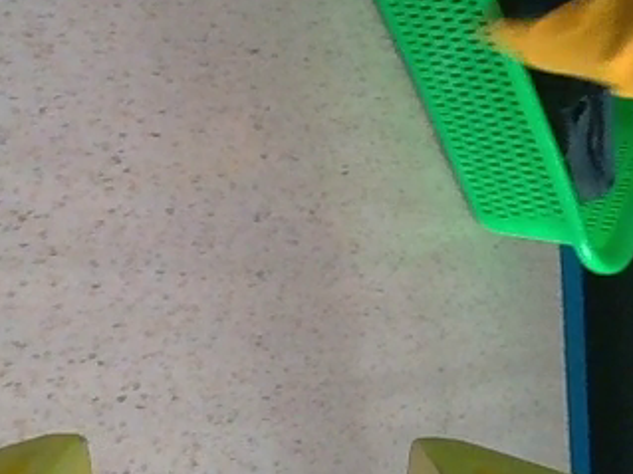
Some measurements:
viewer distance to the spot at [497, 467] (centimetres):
8
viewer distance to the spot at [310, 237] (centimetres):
47
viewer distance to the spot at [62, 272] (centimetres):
34
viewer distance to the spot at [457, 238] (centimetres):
60
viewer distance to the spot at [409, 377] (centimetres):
54
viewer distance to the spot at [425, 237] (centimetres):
56
